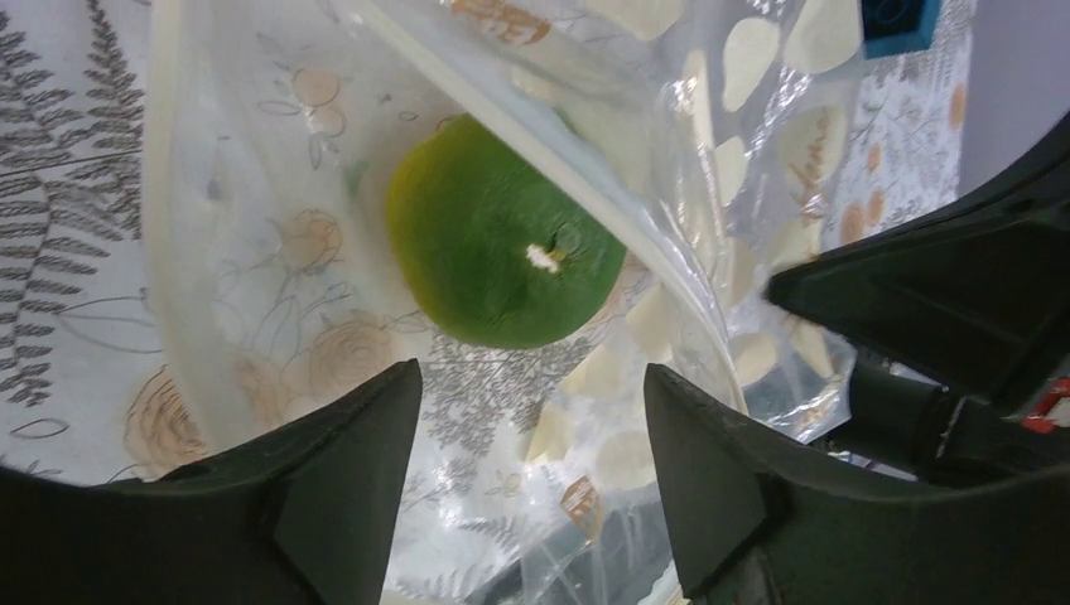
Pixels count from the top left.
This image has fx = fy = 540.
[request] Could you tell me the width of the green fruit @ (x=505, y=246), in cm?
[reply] 5.3cm
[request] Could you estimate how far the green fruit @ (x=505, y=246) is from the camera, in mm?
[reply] 152mm
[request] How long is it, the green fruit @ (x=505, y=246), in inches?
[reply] 2.9in
